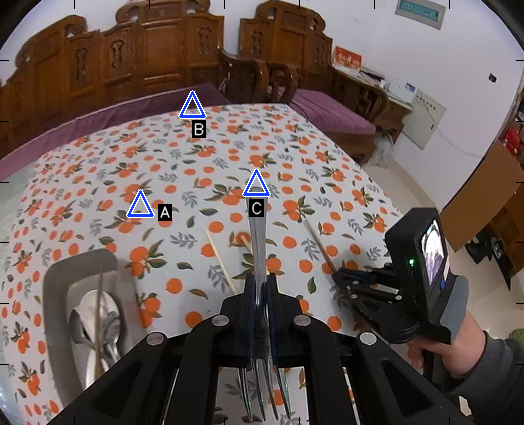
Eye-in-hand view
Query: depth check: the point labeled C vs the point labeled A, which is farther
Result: The point labeled C
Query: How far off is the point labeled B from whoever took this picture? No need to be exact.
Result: 84 centimetres
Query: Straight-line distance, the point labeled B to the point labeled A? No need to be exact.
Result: 72 centimetres
